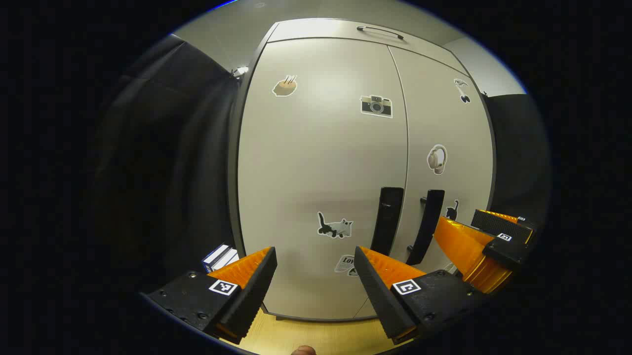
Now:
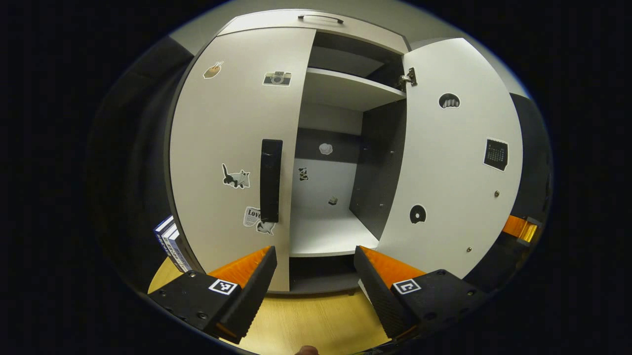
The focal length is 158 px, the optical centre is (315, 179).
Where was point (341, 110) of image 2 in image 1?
hidden
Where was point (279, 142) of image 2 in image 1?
[400, 191]
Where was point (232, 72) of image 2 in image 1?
[314, 92]
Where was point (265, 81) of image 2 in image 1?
[363, 107]
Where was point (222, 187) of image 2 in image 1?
[315, 235]
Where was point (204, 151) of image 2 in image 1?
[290, 194]
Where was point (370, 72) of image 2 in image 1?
hidden
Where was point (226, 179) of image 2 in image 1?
[322, 229]
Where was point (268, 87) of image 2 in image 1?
[368, 116]
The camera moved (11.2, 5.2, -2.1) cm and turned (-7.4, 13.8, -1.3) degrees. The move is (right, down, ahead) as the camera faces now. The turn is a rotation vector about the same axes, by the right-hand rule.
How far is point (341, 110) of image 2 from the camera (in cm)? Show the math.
In image 1: hidden, so can't triangulate
Estimated depth ≈ 53.8 cm
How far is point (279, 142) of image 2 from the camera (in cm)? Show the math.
In image 1: (400, 191)
Lens distortion: too large to triangulate
Estimated depth ≈ 21.3 cm
